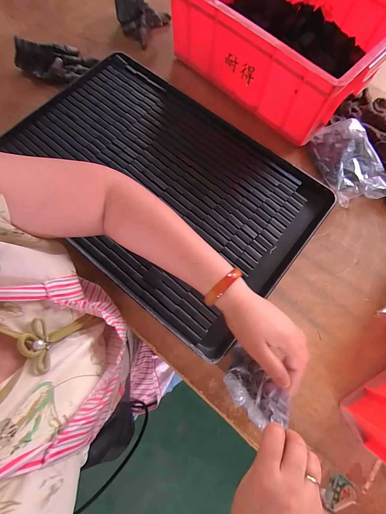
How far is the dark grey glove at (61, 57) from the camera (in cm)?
55.4
